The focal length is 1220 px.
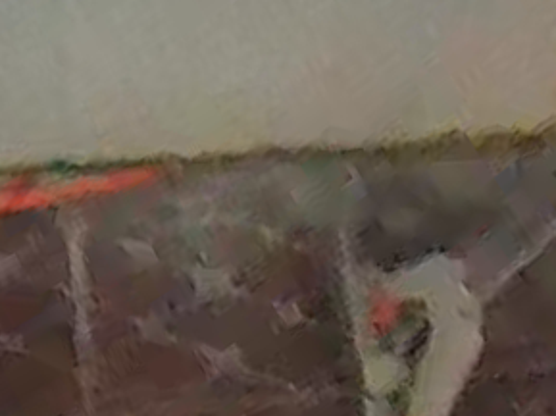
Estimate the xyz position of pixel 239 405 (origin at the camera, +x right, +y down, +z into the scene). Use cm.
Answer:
(-4.0, 20.2, 125.8)

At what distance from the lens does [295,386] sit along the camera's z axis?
4.166 ft

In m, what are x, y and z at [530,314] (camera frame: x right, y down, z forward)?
(0.274, 0.116, 1.348)

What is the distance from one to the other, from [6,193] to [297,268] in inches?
13.71

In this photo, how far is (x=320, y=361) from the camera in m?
1.287

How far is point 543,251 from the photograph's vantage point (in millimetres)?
1344

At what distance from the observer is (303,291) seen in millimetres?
1367

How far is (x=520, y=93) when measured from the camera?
4.771 ft

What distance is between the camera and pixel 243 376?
4.258ft

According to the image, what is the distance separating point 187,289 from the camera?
141.5cm

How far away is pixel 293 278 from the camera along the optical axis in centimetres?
139.2

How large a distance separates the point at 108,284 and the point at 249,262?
0.167 metres

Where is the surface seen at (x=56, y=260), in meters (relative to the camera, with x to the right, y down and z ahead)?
(-0.251, 0.060, 1.376)

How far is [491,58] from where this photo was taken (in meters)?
1.454
